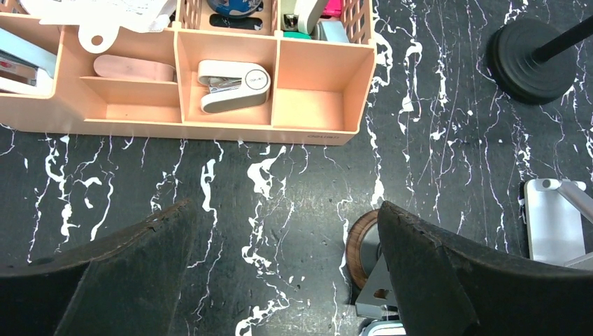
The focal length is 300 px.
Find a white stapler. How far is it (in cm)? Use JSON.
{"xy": [238, 80], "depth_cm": 27.6}
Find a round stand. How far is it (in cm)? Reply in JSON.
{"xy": [534, 80], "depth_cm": 36.1}
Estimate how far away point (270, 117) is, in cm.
28.4
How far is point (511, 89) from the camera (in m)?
0.364
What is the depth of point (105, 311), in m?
0.076
